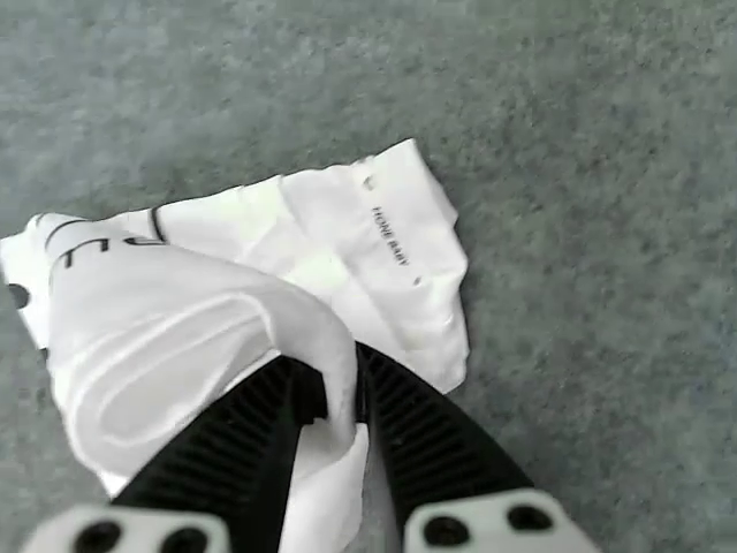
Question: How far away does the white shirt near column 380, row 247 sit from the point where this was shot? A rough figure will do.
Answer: I'd say 22cm.

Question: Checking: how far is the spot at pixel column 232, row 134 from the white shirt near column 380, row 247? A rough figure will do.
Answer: Just about 8cm.

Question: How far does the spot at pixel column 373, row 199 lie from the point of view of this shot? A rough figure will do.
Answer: 22cm from the camera.

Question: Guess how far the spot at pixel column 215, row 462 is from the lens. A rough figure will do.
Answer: It's roughly 9cm from the lens.

